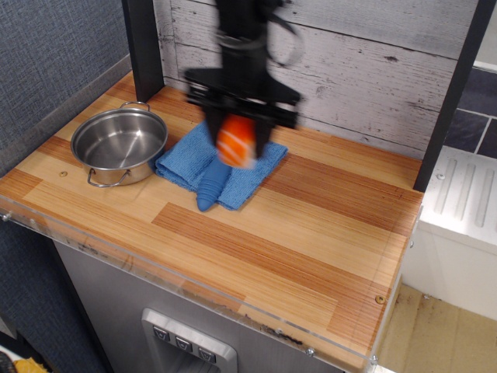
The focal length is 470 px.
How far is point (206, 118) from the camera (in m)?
0.41
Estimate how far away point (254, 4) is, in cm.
32.0
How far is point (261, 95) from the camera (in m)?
0.38
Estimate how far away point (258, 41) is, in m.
0.34
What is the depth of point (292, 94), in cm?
37.7
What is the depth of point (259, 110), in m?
0.39
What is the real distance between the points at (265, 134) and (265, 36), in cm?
8.1
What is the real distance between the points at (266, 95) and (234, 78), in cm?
2.9
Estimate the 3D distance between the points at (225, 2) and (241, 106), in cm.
9.1
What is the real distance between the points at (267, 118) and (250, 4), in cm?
9.4
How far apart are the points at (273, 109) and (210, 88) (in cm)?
5.8
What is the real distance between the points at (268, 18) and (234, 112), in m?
0.09
